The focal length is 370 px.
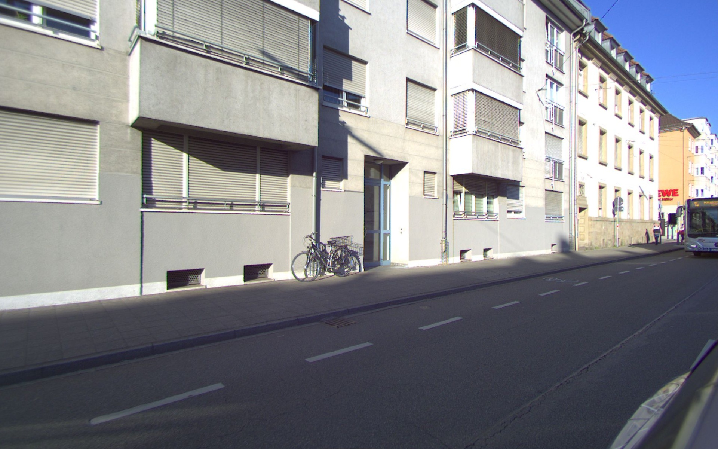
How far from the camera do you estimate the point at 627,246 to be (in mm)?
23171

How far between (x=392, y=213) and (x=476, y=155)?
3.41m

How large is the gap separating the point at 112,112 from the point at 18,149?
57.0 inches

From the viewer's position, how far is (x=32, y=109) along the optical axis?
5870 mm

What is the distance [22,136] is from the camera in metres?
5.85

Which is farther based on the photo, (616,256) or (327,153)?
(616,256)

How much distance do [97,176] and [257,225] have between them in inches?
121

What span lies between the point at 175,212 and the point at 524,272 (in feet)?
30.6

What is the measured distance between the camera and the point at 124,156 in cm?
664

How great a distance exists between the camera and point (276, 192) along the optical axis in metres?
8.74

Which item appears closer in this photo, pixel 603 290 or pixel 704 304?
pixel 704 304

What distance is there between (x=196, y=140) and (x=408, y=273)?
5.98m

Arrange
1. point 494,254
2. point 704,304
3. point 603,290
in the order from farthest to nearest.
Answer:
point 494,254, point 603,290, point 704,304

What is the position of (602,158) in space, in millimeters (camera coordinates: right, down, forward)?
(15313, -3654, 22902)

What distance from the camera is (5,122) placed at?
572 cm

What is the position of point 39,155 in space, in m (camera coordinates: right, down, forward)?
(-5.06, -1.01, 5.97)

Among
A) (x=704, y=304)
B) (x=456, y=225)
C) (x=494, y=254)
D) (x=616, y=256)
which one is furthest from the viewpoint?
(x=616, y=256)

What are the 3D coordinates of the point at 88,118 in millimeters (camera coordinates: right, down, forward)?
(-4547, -1673, 6357)

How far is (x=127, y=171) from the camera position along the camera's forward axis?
21.9ft

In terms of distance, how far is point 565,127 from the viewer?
1913cm

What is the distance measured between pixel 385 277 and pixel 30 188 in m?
6.98

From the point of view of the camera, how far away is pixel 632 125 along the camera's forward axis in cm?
2738

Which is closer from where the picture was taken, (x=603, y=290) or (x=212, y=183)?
(x=212, y=183)
